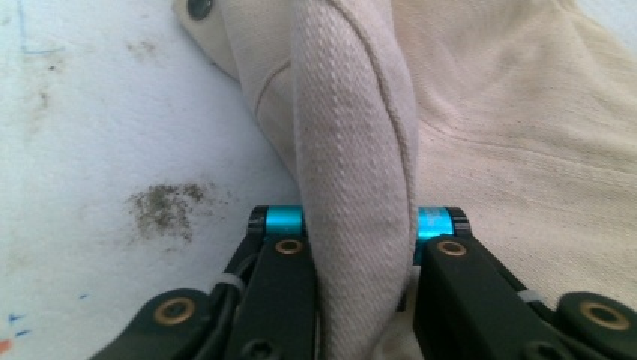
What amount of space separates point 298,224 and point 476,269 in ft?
0.140

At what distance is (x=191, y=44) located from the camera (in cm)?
14.1

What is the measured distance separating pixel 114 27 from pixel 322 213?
135mm

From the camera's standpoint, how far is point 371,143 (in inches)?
2.53

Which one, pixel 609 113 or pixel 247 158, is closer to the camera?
pixel 247 158

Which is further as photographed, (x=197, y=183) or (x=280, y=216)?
(x=197, y=183)

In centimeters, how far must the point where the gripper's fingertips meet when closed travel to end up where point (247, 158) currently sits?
4.0

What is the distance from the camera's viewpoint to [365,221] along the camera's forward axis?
0.066m

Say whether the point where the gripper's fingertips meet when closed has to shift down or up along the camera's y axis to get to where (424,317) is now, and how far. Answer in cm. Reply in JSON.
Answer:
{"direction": "down", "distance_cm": 2.3}

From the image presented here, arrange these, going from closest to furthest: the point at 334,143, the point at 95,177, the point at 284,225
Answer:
the point at 334,143 < the point at 284,225 < the point at 95,177

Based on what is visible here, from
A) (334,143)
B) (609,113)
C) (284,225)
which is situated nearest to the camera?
(334,143)

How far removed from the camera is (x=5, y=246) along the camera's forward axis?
95 mm

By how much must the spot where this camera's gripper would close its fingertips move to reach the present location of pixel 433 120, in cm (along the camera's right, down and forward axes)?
(3.6, -3.1, 1.5)

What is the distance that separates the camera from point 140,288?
0.096 metres

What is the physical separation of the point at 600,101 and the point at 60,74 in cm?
22.9

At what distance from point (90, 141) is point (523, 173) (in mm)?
157

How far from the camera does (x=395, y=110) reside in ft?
0.215

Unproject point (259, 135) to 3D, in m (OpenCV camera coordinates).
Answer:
(-0.023, -0.017, 0.126)

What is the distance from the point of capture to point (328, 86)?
0.062m

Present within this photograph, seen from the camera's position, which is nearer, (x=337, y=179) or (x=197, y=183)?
(x=337, y=179)

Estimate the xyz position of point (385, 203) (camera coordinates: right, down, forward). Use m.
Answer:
(0.014, 0.005, 0.067)

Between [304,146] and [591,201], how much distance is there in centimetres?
12.7

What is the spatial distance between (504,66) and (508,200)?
7.8cm

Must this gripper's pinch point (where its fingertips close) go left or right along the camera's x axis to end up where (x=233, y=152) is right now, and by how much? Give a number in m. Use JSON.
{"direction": "left", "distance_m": 0.041}

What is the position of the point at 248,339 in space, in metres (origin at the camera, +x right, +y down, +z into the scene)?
(-0.011, 0.024, 0.050)

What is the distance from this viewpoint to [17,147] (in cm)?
10.9

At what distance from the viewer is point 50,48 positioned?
0.421ft
